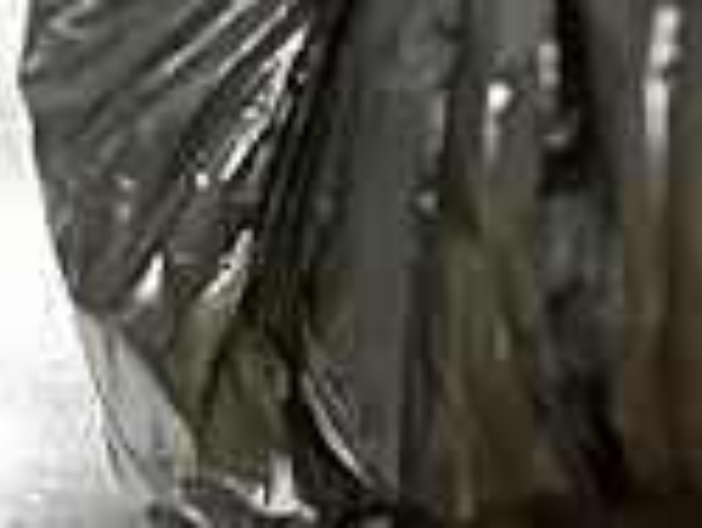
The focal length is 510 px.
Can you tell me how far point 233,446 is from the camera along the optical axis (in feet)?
0.46

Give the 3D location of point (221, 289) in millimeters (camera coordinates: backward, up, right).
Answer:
(-147, -7, -37)

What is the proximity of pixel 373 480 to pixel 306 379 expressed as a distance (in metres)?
0.03

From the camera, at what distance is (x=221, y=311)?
0.481ft

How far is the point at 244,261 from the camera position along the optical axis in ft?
0.48

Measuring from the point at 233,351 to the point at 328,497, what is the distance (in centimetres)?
4.8

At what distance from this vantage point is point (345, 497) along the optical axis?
0.14m

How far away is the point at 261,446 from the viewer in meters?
0.14

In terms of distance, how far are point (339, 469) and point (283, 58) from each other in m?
0.11

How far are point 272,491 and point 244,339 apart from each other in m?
0.04

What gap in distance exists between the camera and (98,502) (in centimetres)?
25.8

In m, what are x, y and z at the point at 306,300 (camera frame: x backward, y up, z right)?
(-0.144, -0.010, -0.012)

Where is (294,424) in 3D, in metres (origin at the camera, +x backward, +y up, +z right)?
(-0.142, -0.044, -0.015)

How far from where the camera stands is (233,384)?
145 millimetres

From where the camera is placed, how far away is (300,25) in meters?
0.14

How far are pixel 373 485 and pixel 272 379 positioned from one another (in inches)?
1.58

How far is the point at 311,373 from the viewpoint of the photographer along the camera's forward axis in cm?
14.2
